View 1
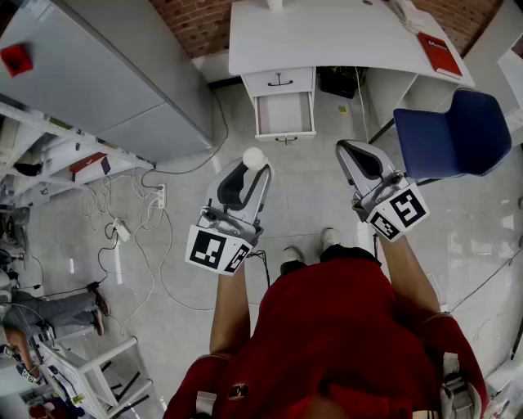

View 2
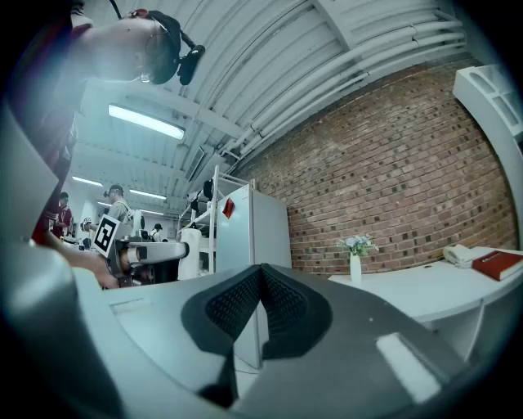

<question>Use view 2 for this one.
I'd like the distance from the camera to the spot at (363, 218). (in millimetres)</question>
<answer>about 812 millimetres</answer>
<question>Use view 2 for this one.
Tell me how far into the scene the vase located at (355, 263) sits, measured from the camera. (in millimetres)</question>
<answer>about 662 millimetres</answer>
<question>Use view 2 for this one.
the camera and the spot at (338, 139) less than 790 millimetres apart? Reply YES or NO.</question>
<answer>NO</answer>
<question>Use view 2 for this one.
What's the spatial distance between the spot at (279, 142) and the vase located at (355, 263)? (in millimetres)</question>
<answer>about 1687 millimetres</answer>
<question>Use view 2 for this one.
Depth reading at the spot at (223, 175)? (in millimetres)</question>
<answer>about 1522 millimetres</answer>
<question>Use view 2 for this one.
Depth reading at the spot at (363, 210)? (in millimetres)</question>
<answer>about 821 millimetres</answer>
